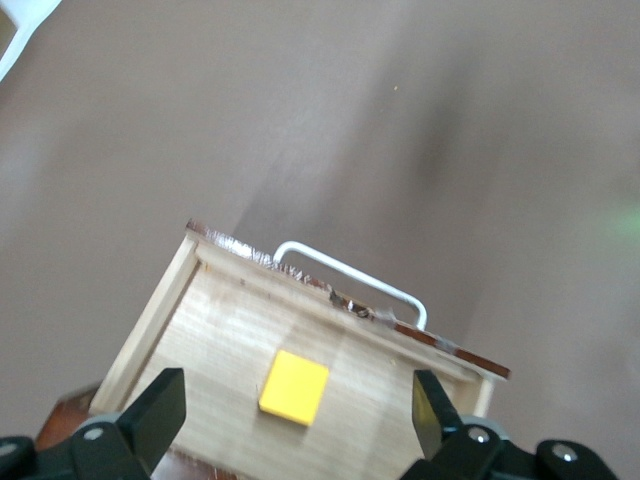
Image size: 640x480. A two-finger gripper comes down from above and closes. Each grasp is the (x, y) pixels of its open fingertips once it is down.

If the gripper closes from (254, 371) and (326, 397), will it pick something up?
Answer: Yes

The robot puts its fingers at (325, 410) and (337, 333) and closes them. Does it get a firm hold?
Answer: No

